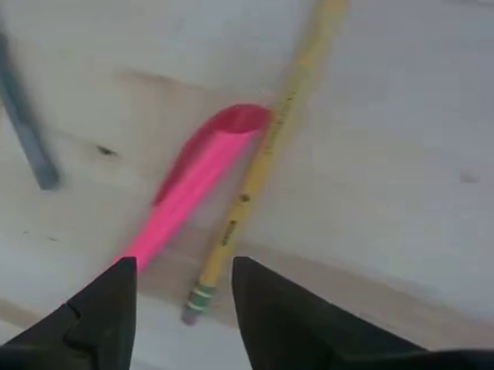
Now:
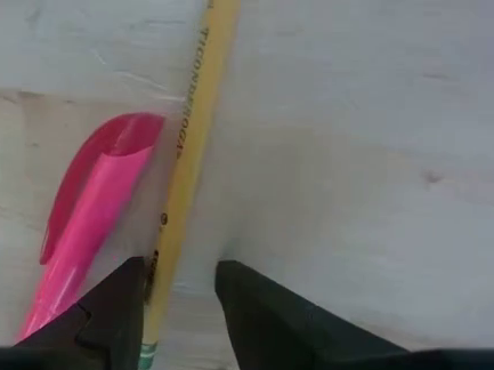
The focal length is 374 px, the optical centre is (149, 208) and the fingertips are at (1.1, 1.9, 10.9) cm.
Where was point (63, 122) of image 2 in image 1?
[185, 103]
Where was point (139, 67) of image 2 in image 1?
[254, 69]
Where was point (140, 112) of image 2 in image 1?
[251, 104]
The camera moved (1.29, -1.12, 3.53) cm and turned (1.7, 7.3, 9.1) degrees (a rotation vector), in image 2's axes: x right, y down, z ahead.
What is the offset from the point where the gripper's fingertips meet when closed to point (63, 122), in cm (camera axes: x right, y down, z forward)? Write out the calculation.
Same point in image 1: (185, 103)
Lens distortion: small
With the camera's turn undone = (185, 103) rotated by (-1.7, -7.3, -9.1) degrees = (121, 114)
Shift in x = 121 − 63 = 58 px
Pixels from centre = 121 − 149 = -28 px
Depth = (focal length × move right − pixels from centre × move ahead) ÷ shift = (374 × 1.29 − (-28) × 3.53) ÷ 58 = (482.46 − (-98.84)) ÷ 58 = 581.3 ÷ 58 = 10.0 cm
Right of the camera = (x − centre x) × depth ÷ focal length = (63 − 149) × 10.0 ÷ 374 = -2.3 cm
Down from the camera = (y − centre y) × depth ÷ focal length = (122 − 208) × 10.0 ÷ 374 = -2.3 cm
Offset = (right, down, depth) − fingertips = (-2.3, -2.3, 10.0) − (1.1, 1.9, 10.9) = (-3.4, -4.2, -0.9) cm
Is that point where the fingertips would close? no
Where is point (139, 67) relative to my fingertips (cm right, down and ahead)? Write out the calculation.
Same point in image 1: (254, 69)
Lens distortion: small
With the camera's turn undone = (254, 69) rotated by (-1.7, -7.3, -9.1) degrees = (182, 74)
Shift in x = 182 − 139 = 43 px
Pixels from centre = 182 − 149 = 33 px
Depth = (focal length × move right − pixels from centre × move ahead) ÷ shift = (374 × 1.29 − 33 × 3.53) ÷ 43 = (482.46 − 116.49) ÷ 43 = 365.97 ÷ 43 = 8.5 cm
Right of the camera = (x − centre x) × depth ÷ focal length = (139 − 149) × 8.5 ÷ 374 = -0.2 cm
Down from the camera = (y − centre y) × depth ÷ focal length = (67 − 208) × 8.5 ÷ 374 = -3.2 cm
Offset = (right, down, depth) − fingertips = (-0.2, -3.2, 8.5) − (1.1, 1.9, 10.9) = (-1.3, -5.1, -2.4) cm
Is that point where the fingertips would close? no
